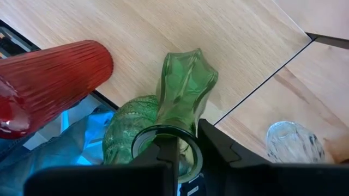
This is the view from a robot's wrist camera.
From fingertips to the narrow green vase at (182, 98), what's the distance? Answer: The narrow green vase at (182, 98) is 20 mm away.
